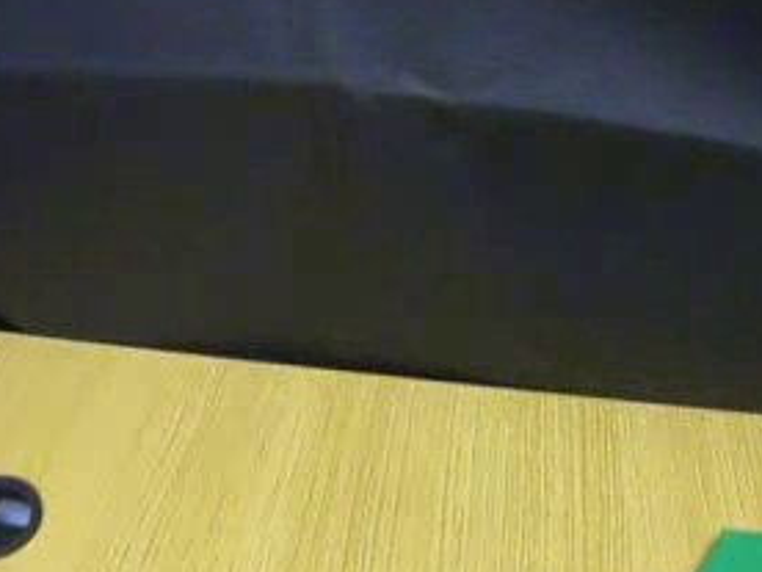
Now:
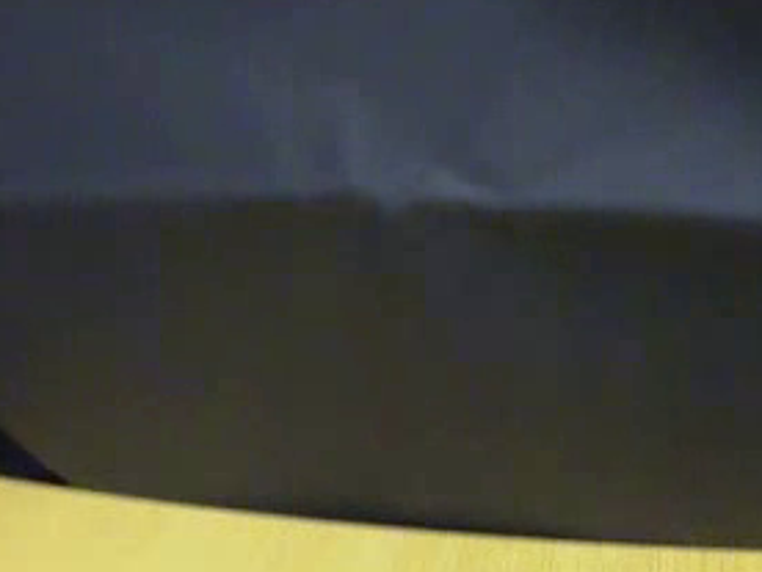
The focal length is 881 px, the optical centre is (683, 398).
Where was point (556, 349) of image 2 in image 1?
[476, 227]
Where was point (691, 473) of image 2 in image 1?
[575, 337]
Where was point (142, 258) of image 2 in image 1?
[121, 132]
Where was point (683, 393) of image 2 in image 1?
[577, 270]
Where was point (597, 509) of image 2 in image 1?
[493, 364]
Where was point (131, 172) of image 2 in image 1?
[122, 57]
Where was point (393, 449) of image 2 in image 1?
[324, 305]
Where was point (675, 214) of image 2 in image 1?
[589, 124]
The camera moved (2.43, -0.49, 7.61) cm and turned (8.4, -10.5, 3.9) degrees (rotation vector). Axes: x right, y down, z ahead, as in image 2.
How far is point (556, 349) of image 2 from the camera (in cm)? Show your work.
In image 1: (476, 227)
Lens distortion: too large to triangulate
Estimated depth ≈ 34.2 cm
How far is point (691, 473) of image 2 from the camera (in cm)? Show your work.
In image 1: (575, 337)
Lens distortion: too large to triangulate
Estimated depth ≈ 37.8 cm
